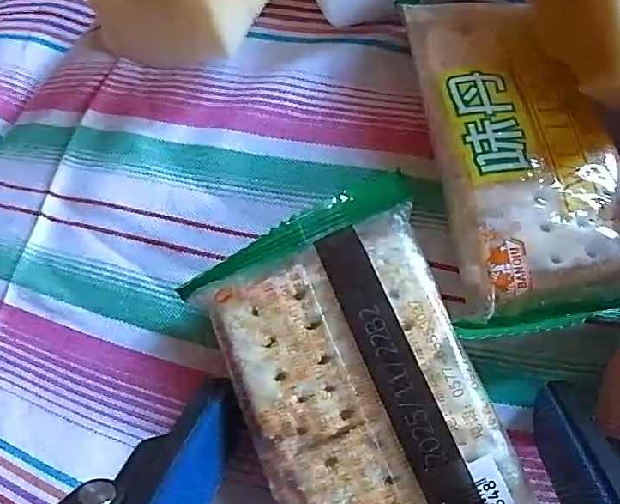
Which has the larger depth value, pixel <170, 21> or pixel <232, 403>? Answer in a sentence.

That would be pixel <170, 21>.

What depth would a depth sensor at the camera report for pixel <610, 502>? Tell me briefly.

Approximately 7 cm.

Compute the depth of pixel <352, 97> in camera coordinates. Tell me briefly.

Close to 15 cm.

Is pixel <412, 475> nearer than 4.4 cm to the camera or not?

No.

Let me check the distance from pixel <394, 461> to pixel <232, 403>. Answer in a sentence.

That's roughly 4 cm.

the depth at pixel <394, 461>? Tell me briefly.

Approximately 10 cm.

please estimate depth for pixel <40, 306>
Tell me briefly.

Looks like 14 cm.

